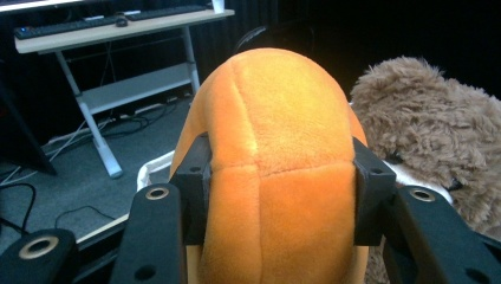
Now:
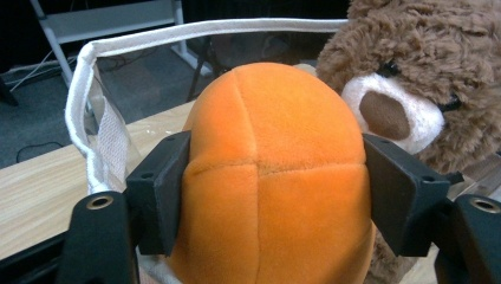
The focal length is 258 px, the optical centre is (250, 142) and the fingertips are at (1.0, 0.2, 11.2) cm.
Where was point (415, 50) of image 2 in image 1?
[413, 143]
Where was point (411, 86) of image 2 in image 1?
[417, 174]
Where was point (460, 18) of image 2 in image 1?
[445, 114]
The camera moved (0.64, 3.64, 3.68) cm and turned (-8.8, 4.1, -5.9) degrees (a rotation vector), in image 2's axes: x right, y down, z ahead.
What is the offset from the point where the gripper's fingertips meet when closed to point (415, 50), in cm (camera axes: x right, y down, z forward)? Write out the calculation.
Match in image 1: (413, 143)
Lens distortion: small
Corrected for the turn = (413, 143) rotated by (8.8, -4.1, 5.9) degrees = (390, 119)
Shift in y = 119 - 50 = 69 px
Pixels from centre = 119 - 142 = -23 px
Depth = (focal length * move down - pixels from centre * move ahead) / shift = (258 * 3.64 - (-23) * 3.68) / 69 = (939.12 - (-84.64)) / 69 = 1023.76 / 69 = 14.8 cm
Right of the camera: about 9.6 cm
Down from the camera: about -5.4 cm
From the fingertips = (right, down, depth) - fingertips = (9.6, -5.4, 14.8) - (1.0, 0.2, 11.2) = (8.6, -5.6, 3.6) cm
If I closed now, would that point be between the fingertips? no
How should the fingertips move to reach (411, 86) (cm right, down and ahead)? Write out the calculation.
Match in image 1: (417, 174)
Lens distortion: small
Corrected for the turn = (417, 174) rotated by (8.8, -4.1, 5.9) degrees = (388, 149)
Shift in y = 149 - 86 = 63 px
Pixels from centre = 149 - 142 = 7 px
Depth = (focal length * move down - pixels from centre * move ahead) / shift = (258 * 3.64 - 7 * 3.68) / 63 = (939.12 - 25.76) / 63 = 913.36 / 63 = 14.5 cm
Right of the camera: about 9.2 cm
Down from the camera: about -3.2 cm
From the fingertips = (right, down, depth) - fingertips = (9.2, -3.2, 14.5) - (1.0, 0.2, 11.2) = (8.2, -3.4, 3.3) cm
If I closed now, would that point be between the fingertips? no
